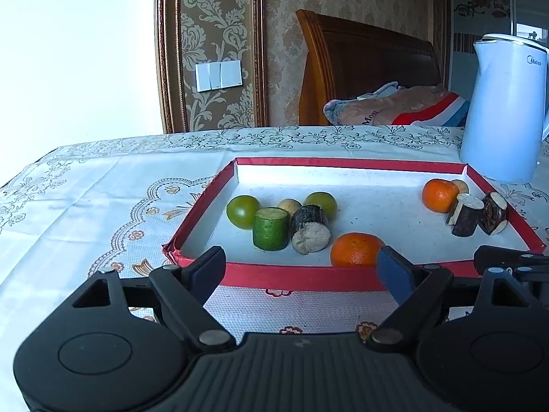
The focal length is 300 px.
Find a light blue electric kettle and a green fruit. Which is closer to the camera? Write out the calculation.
Light blue electric kettle: pixel (509, 123), depth ≈ 36.1 cm
Green fruit: pixel (242, 208), depth ≈ 27.4 cm
Comparison: 27.4 < 36.1
Answer: green fruit
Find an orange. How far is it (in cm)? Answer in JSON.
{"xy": [354, 249], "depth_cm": 20.5}
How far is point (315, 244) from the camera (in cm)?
24.7
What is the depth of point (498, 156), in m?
0.38
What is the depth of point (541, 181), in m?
0.39
